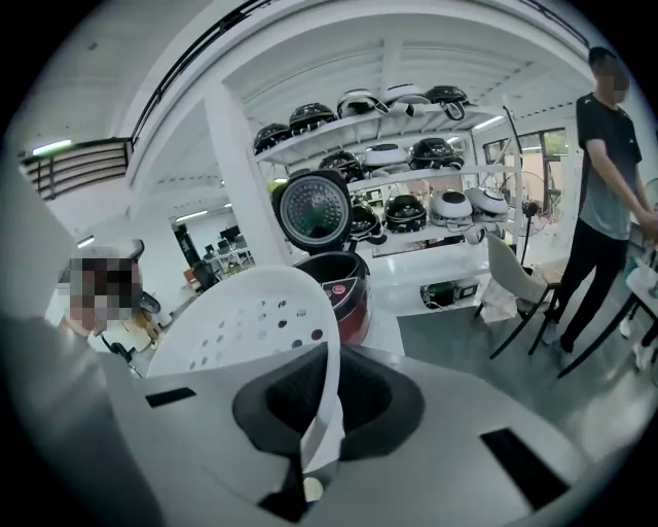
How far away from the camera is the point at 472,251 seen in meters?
1.29

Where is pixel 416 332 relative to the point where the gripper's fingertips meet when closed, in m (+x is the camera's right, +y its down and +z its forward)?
(0.726, 0.507, 1.070)

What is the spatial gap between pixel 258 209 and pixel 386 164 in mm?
970

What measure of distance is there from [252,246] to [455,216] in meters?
1.59

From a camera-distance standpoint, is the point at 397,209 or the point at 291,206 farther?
the point at 397,209

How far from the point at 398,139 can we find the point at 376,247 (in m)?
1.11

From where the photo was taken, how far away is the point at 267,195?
43.05 inches

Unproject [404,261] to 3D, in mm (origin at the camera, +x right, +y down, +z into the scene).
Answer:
(742, -56, 1518)

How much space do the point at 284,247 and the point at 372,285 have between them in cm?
82.8

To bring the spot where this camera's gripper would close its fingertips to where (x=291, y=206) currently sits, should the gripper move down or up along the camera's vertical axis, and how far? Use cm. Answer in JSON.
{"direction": "up", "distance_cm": 26.3}

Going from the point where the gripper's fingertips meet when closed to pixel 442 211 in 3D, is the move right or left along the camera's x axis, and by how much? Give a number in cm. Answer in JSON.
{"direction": "right", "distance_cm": 81.7}

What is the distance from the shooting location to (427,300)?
4.718 ft

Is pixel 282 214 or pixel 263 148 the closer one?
pixel 282 214

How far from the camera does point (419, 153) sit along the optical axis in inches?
33.23

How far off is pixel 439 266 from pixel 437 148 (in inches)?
38.16

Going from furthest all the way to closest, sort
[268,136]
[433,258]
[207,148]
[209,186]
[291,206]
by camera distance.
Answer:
[209,186] → [207,148] → [433,258] → [268,136] → [291,206]

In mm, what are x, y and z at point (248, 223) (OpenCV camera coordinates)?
(-674, -348, 1130)

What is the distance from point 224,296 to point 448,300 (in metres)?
1.80

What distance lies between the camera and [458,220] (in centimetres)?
90.9

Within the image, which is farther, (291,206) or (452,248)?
(452,248)

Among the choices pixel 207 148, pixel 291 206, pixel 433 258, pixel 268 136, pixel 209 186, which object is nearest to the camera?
pixel 291 206

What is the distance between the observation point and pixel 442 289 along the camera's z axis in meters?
1.35

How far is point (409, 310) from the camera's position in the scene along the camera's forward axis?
4.741 feet

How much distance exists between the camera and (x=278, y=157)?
3.674 ft

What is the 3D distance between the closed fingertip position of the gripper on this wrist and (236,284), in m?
0.13

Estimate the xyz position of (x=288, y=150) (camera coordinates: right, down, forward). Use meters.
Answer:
(-0.340, -0.898, 1.009)

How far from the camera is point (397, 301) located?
1620mm
